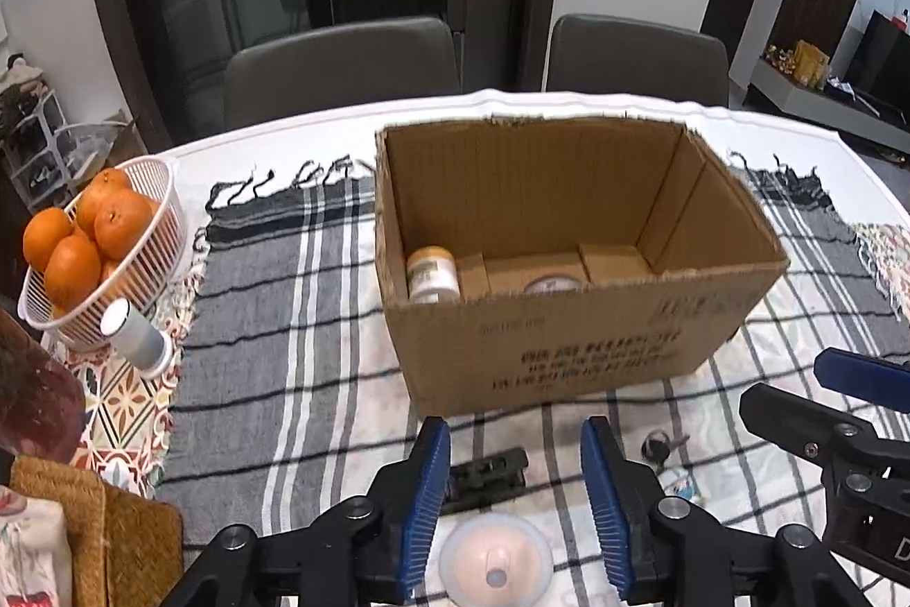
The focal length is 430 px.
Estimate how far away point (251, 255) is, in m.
0.376
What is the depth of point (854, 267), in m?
0.454
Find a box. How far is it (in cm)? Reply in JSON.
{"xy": [629, 207], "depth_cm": 36.2}
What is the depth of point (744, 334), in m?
0.373
